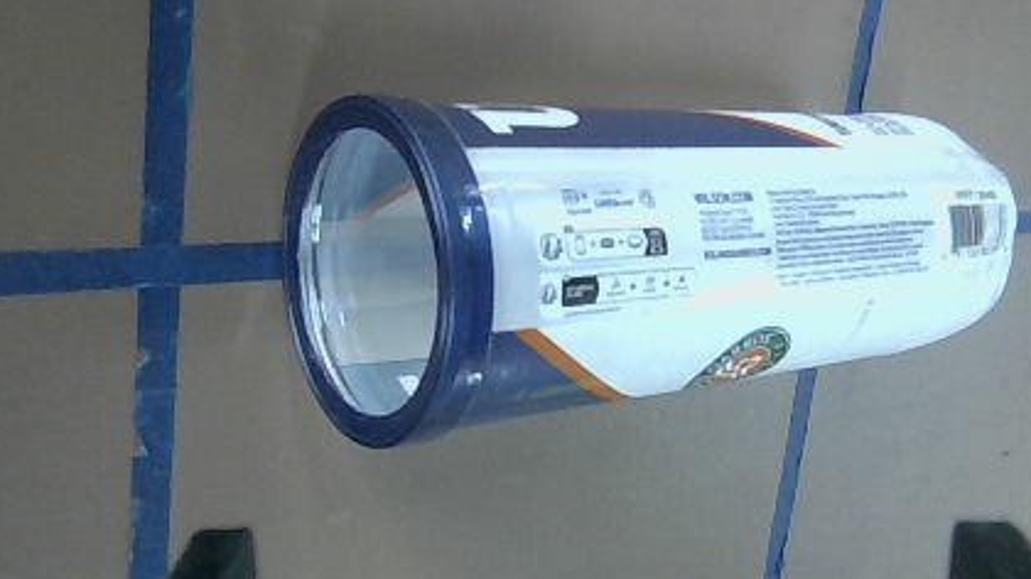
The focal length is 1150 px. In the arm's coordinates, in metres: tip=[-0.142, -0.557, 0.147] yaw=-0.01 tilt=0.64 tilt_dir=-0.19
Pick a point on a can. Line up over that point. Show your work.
Can: at (494, 261)
Going straight down, the gripper lands at: (214, 278)
Error right in the image ≈ 0.033 m
Error up in the image ≈ 0.016 m
Image right, in the arm's axes = (cos(yaw), sin(yaw)) = (cos(-0.01), sin(-0.01)) = (1.000, -0.010)
Image up, in the arm's axes = (-sin(yaw), cos(yaw)) = (0.010, 1.000)
Move = error right · image right + error up · image up = 0.033 · (1.000, -0.010) + 0.016 · (0.010, 1.000) = (0.033, 0.016) m
Target = tip + move = (-0.142, -0.557) + (0.033, 0.016) = (-0.109, -0.541) m
Distance to move = √(0.033² + 0.016²) = 0.037 m
Lined up before moving (within 0.02 m)? 0.037 ≥ 0.02, so no
